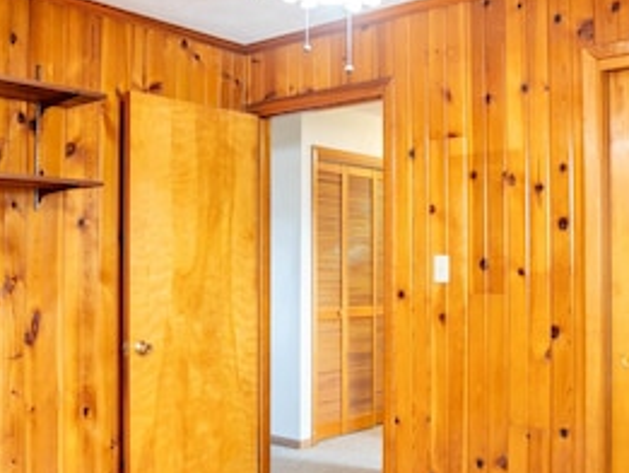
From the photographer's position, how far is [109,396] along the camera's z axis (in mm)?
3505

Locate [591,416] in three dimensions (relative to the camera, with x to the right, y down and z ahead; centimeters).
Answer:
(102, 66, 294)

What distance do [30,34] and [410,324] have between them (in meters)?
1.99

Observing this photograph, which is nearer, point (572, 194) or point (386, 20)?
point (572, 194)

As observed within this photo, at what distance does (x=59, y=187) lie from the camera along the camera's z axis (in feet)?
10.6

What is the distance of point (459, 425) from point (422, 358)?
321mm

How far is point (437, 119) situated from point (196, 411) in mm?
1728

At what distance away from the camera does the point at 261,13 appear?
11.9ft

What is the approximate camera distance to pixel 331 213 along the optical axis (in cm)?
586

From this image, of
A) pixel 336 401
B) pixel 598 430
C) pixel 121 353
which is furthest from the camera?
pixel 336 401

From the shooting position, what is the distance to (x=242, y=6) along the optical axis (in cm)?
353

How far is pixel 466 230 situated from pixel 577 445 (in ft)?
3.09

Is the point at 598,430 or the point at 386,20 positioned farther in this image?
the point at 386,20

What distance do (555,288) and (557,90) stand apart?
751 millimetres

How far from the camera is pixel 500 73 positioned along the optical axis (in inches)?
128

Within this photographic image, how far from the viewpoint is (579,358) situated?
118 inches

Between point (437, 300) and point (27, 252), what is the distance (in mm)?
1710

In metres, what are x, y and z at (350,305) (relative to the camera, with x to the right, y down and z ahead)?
(0.26, 0.52, 5.96)

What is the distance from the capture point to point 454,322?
3334 mm

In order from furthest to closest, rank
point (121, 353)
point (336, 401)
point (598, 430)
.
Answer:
point (336, 401) → point (121, 353) → point (598, 430)

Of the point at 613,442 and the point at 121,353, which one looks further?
the point at 121,353

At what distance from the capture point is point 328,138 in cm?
587

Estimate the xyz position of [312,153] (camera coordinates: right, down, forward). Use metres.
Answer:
(-0.02, -0.58, 5.71)
